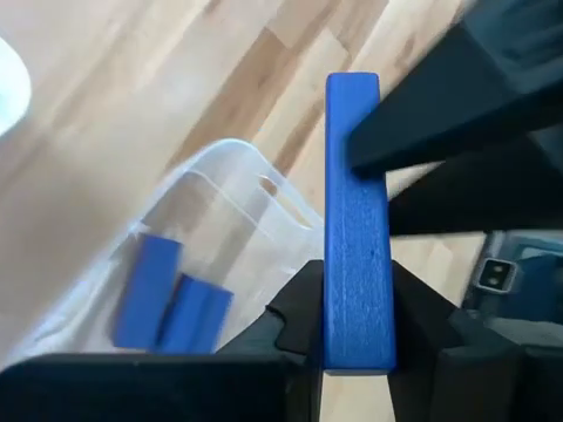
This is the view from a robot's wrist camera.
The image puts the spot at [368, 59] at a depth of 39.1 cm.
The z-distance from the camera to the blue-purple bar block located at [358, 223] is 8.3 cm.
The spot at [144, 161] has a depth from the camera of 28.1 cm.
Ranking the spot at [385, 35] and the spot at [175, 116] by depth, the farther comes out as the spot at [385, 35].
